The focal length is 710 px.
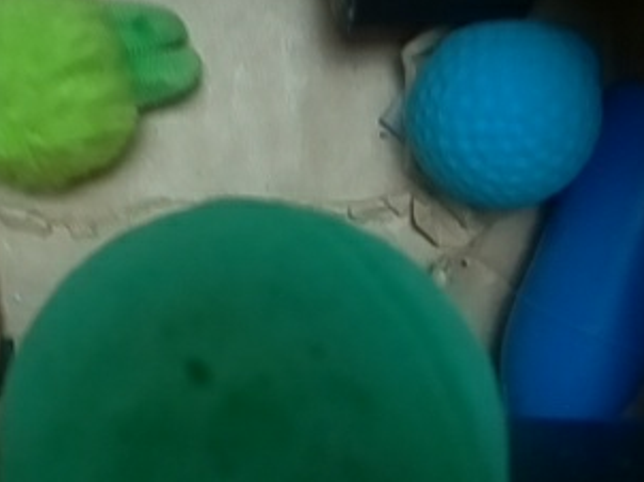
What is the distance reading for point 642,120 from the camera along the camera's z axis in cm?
16.0

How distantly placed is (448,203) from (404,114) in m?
0.028

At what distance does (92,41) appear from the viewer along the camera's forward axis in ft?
0.442

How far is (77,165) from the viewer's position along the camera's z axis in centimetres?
14.4

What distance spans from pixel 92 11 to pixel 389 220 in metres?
0.088

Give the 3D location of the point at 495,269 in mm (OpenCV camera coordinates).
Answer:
(45, 7, 188)

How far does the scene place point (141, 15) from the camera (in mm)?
151

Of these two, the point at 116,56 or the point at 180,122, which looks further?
the point at 180,122

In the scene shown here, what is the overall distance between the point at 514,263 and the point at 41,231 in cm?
12.0

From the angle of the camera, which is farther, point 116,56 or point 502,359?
point 502,359

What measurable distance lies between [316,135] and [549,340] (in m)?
0.072

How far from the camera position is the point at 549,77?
15.1 cm

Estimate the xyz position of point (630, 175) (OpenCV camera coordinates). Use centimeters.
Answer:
(6.7, -1.4, 15.9)

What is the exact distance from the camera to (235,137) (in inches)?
6.78

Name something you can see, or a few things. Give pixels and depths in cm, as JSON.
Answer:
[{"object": "lime-green fuzzy plush toy", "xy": [5, 97], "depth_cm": 12.9}, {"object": "teal-blue dimpled ball", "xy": [502, 114], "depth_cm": 15.1}, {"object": "long blue cylinder", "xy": [619, 261], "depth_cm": 15.9}]

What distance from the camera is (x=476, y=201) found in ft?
0.536

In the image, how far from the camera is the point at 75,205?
0.165 metres
